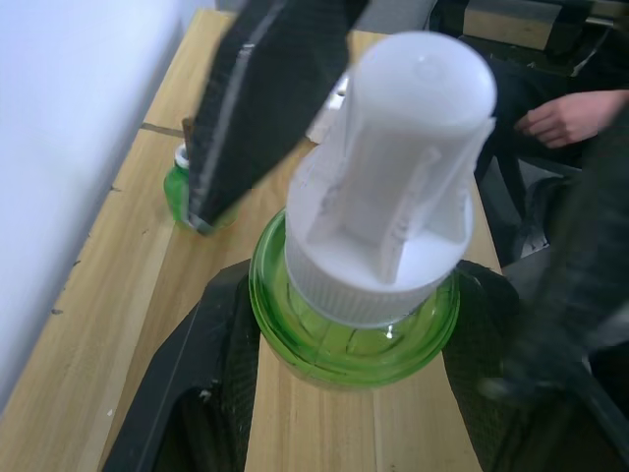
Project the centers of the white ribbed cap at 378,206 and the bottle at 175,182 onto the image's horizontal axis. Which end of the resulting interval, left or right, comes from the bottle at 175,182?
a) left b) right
a
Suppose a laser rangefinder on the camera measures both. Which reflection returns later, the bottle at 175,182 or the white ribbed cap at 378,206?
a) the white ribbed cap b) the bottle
b
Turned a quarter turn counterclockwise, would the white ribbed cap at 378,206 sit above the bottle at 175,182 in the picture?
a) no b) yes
b
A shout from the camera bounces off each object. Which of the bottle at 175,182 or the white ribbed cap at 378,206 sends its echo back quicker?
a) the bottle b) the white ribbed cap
b
